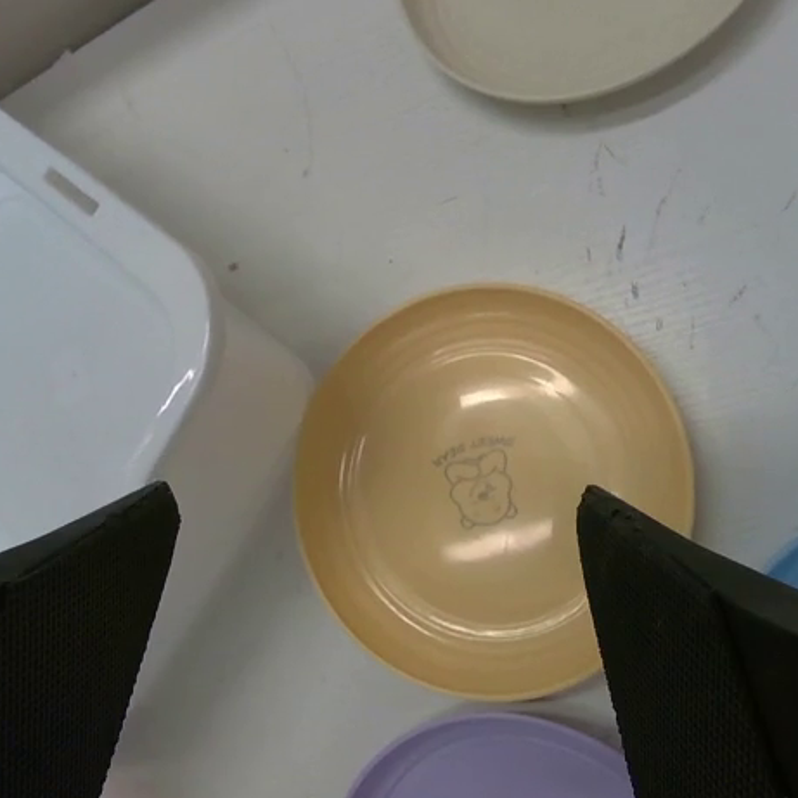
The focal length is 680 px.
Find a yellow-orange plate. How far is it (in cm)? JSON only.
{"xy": [459, 431], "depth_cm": 35.2}
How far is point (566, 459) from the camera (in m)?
0.331
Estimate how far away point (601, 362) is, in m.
0.320
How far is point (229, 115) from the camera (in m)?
0.436
